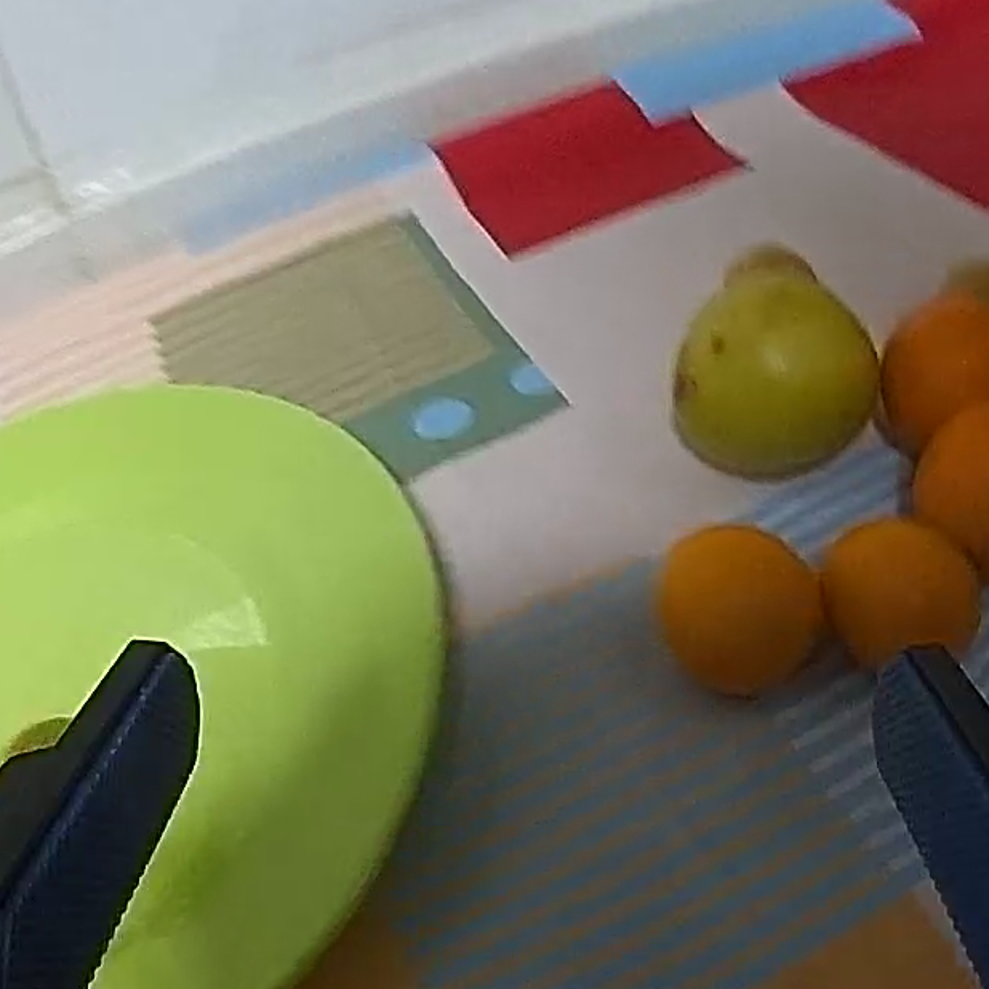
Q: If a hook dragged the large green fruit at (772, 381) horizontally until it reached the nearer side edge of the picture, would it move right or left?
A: right
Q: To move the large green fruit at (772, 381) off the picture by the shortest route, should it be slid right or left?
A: right
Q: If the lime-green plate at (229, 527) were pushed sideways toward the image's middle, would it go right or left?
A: right
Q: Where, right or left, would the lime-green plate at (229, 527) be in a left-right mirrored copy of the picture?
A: right
